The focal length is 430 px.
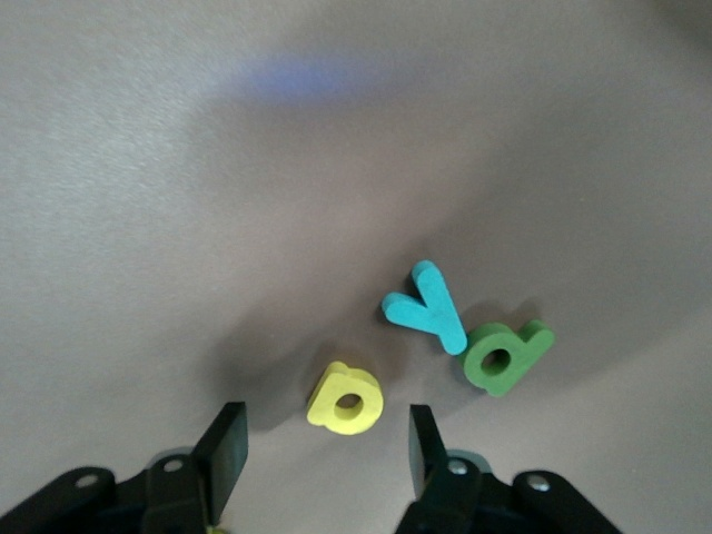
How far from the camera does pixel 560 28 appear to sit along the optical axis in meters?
0.13

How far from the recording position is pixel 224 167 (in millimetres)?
131

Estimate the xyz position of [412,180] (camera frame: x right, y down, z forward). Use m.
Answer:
(0.017, -0.028, 0.137)

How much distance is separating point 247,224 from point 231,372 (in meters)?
0.06

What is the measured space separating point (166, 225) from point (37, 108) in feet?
0.15

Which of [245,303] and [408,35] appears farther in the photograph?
[245,303]

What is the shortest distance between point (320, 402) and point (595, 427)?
11.8cm

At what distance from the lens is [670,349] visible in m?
0.17

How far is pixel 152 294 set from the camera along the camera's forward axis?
5.60 inches

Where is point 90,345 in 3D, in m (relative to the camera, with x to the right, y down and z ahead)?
(-0.092, 0.026, 0.146)

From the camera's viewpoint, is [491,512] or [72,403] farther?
[72,403]

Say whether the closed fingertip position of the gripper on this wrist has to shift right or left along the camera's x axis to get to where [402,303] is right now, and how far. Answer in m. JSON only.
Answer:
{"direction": "right", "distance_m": 0.025}

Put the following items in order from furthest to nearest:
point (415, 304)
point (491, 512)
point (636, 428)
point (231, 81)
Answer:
point (636, 428), point (415, 304), point (231, 81), point (491, 512)

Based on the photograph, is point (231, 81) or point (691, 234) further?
point (691, 234)

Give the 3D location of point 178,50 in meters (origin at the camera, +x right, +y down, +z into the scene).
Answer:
(-0.050, -0.061, 0.119)

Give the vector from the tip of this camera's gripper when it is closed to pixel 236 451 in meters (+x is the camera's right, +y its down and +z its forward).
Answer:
(-0.030, 0.002, -0.020)

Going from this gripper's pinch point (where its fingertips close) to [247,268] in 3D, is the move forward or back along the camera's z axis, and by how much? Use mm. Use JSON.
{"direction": "back", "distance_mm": 22}

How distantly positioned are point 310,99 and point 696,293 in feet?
0.52

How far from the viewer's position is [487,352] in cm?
15.3

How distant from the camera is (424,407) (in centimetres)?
14.8

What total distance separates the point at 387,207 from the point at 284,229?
3.4 centimetres

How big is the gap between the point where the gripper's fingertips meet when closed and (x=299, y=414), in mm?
12

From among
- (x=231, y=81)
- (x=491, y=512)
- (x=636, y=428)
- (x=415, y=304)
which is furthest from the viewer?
(x=636, y=428)

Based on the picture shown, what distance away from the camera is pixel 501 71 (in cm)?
12.9

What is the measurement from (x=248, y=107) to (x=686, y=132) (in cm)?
14.1

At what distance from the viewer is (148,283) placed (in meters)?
0.14

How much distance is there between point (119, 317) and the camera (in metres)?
0.14
